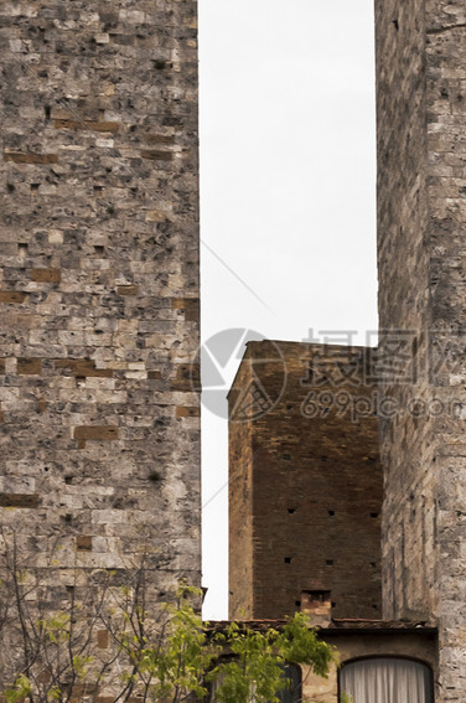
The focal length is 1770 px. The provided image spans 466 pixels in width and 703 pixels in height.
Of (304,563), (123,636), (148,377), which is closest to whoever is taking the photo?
(123,636)

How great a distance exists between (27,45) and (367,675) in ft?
33.1

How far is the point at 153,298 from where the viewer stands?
24.5 meters

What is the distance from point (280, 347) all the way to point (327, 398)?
1252mm

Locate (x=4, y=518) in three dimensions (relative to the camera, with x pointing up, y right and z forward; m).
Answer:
(-2.20, -2.99, 23.34)

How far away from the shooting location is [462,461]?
2338 cm

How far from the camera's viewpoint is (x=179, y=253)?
24.7m

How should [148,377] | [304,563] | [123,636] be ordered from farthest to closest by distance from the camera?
[304,563], [148,377], [123,636]

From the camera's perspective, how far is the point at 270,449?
30.5 m

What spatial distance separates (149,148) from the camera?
82.7 feet

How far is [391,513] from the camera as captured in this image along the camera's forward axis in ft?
85.5

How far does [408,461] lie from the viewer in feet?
82.4

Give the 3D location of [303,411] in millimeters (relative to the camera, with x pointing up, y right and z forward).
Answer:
(-1041, 1224, 30861)

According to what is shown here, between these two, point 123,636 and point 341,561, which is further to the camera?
point 341,561

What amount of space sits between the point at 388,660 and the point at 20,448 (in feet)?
18.4

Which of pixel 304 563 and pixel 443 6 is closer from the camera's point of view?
pixel 443 6

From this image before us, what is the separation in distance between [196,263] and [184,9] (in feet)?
12.9

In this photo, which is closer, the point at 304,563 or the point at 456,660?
the point at 456,660

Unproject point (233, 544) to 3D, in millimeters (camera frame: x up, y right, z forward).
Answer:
(-3551, 12, 32447)

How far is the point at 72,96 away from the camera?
25.3m

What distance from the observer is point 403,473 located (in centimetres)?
2538

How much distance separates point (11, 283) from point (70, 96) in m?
2.92

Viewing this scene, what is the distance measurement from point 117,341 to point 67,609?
3.74 m
